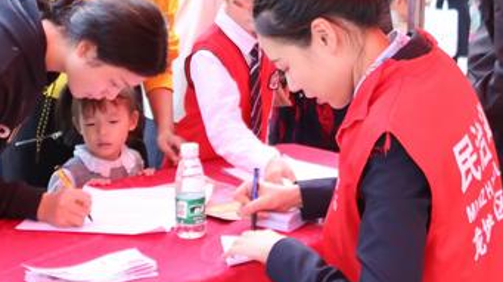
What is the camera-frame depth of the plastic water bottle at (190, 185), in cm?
155.6
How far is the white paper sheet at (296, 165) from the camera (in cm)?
200.8
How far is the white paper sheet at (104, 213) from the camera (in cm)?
168.2
